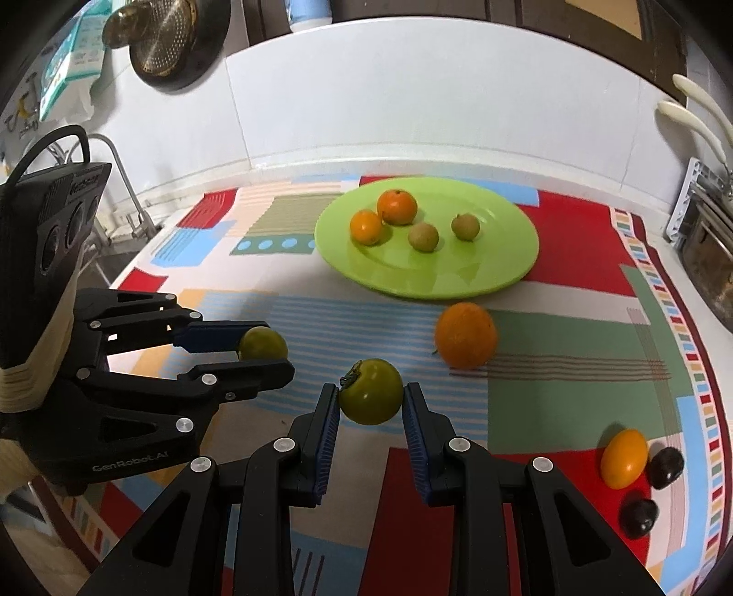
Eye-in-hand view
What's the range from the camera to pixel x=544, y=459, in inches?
About 2.6 in from the camera.
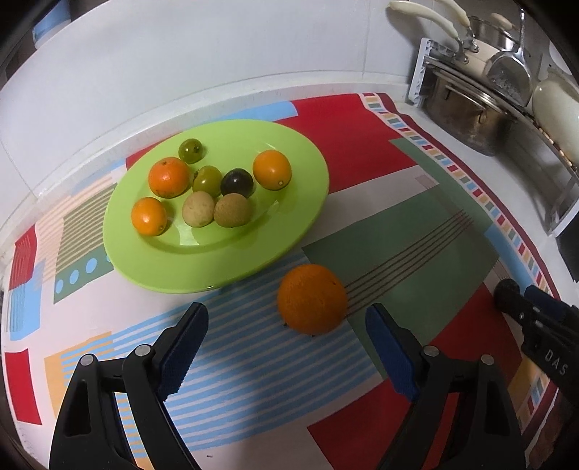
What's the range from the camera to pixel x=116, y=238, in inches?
About 5.9 in from the camera.
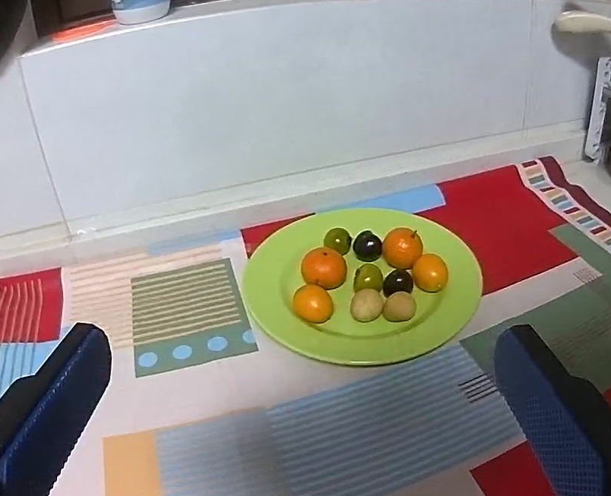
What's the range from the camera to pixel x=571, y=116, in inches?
About 23.1 in from the camera.
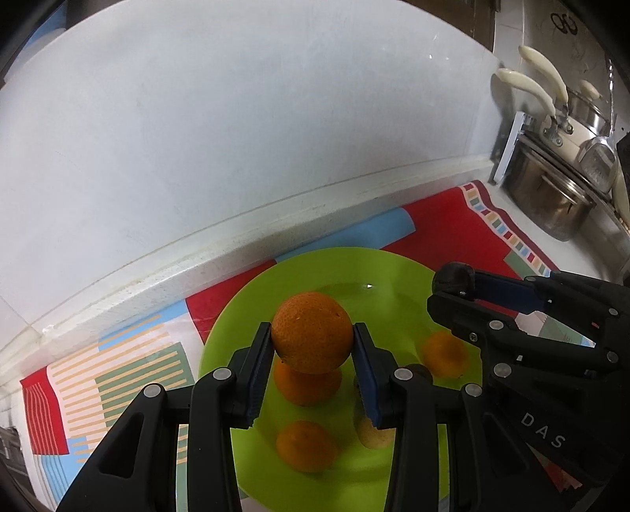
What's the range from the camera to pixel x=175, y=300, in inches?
About 7.0 in from the camera.
